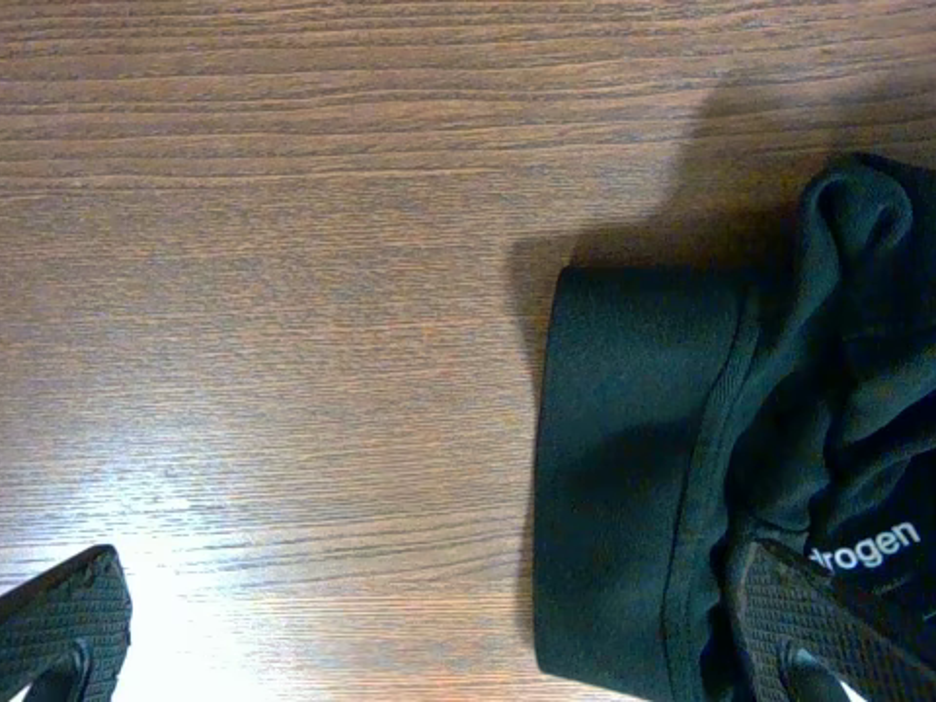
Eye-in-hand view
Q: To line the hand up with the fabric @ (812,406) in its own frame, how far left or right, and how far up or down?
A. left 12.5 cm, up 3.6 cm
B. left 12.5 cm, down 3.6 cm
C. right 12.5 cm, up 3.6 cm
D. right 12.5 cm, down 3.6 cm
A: D.
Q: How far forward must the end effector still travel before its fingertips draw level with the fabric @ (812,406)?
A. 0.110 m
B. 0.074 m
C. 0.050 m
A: A.
